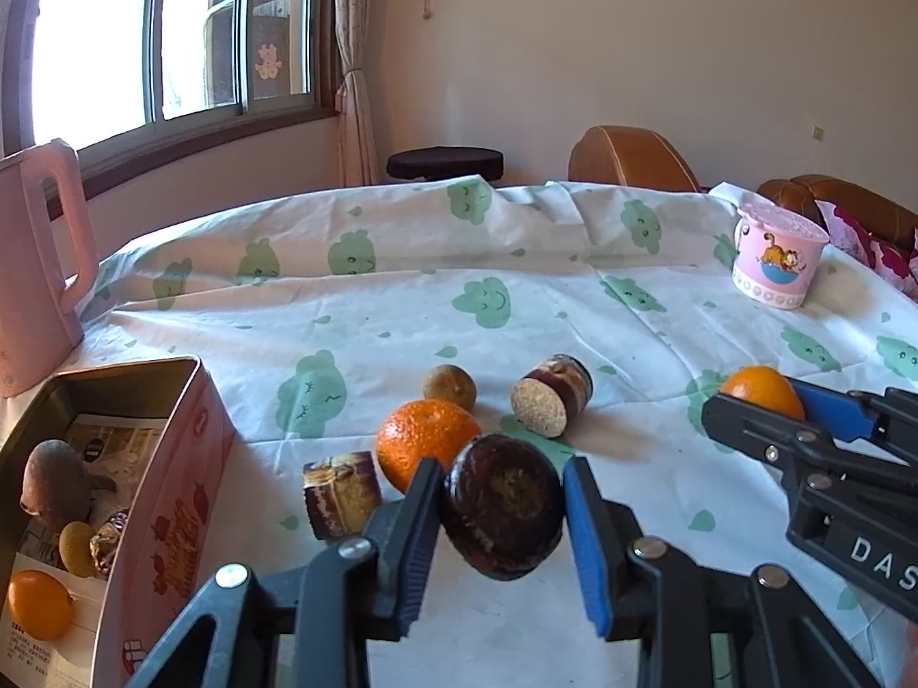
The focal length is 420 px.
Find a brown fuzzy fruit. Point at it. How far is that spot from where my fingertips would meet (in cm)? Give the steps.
Where the fingertips would meet: at (502, 472), depth ~ 13.1 cm
Brown fuzzy fruit: at (448, 384), depth ~ 20.9 cm
Forward = object depth - fingertip depth = 20.9 - 13.1 = 7.8 cm
Right of the fingertips ~ -2.7 cm
Down from the fingertips ~ -2.4 cm
Straight-line distance = sqrt(forward**2 + right**2 + down**2) = sqrt(7.8**2 + (-2.7)**2 + (-2.4)**2) = 8.6 cm
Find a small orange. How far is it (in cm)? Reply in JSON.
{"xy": [759, 384], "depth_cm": 13.8}
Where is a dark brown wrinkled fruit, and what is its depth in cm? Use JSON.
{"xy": [501, 511], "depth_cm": 10.3}
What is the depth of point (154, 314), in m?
0.281
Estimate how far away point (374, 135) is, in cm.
211.7
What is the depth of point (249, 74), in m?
1.195
